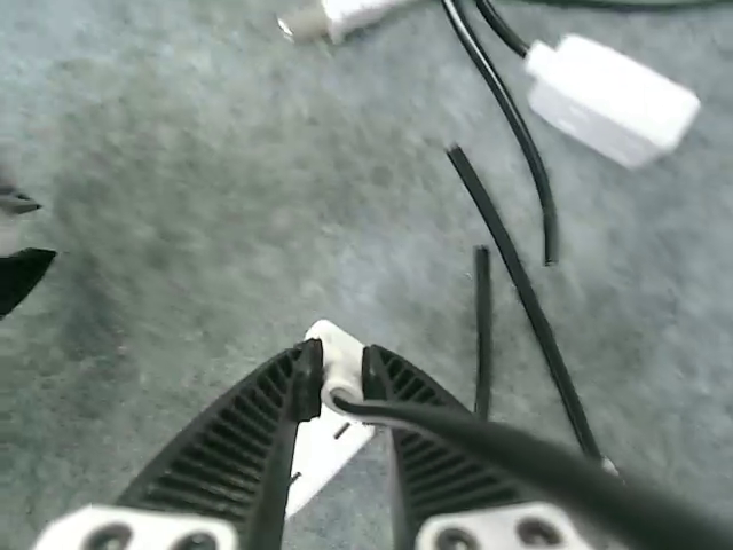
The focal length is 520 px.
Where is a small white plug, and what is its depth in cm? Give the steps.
Pixel: (607, 100)
Edge pixels: (527, 56), (679, 141)
Apparent size = √((679 − 527)² + (141 − 56)²) = 174 px
Physical size ≈ 5.7 cm
Distance = focal length × physical size ÷ apparent size = 520 × 5.7 ÷ 174 = 17.0 cm
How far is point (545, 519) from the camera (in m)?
0.075
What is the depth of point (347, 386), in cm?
12.5
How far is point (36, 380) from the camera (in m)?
0.188
